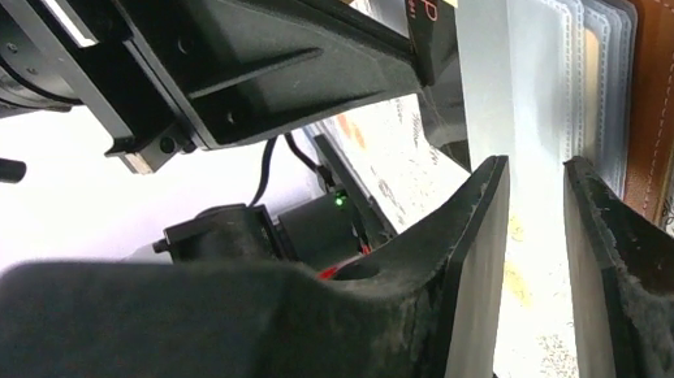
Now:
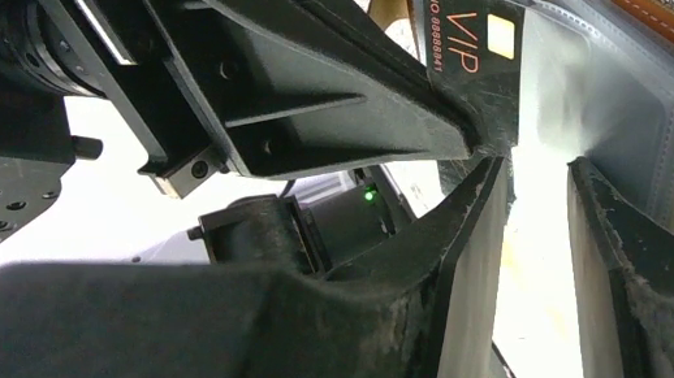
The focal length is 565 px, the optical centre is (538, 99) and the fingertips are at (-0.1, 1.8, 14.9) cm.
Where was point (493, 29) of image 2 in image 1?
out of view
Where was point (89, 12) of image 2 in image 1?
out of view
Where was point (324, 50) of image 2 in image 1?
[279, 8]
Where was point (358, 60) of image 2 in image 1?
[311, 15]
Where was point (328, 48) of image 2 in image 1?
[282, 7]
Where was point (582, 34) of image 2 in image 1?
out of view
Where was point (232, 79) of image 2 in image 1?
[191, 54]
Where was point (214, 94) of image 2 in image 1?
[175, 68]
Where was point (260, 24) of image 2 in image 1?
out of view
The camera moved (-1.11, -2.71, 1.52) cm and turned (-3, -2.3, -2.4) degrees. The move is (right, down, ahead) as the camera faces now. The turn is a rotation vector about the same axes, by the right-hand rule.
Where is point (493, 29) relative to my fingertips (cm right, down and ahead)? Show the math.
Match in image 1: out of view, so can't triangulate
Estimated depth ≈ 14.9 cm
Right of the camera = (x − centre x) × depth ÷ focal length = (493 − 538) × 14.9 ÷ 565 = -1.2 cm
Down from the camera = (y − centre y) × depth ÷ focal length = (29 − 99) × 14.9 ÷ 565 = -1.8 cm
From the fingertips = (right, down, depth) − fingertips = (-1.2, -1.8, 14.9) − (-0.1, 1.8, 14.9) = (-1.1, -3.6, 0.0) cm
Is that point where the fingertips would close? no
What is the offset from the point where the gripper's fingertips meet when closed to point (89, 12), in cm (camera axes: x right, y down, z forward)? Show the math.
Match in image 1: out of view, so can't triangulate
Estimated depth ≈ 15.4 cm
Right of the camera ≈ -12.5 cm
Down from the camera ≈ -2.4 cm
From the fingertips = (right, down, depth) − fingertips = (-12.5, -2.4, 15.4) − (-0.1, 1.8, 14.9) = (-12.4, -4.2, 0.5) cm
Is that point where the fingertips would close? no
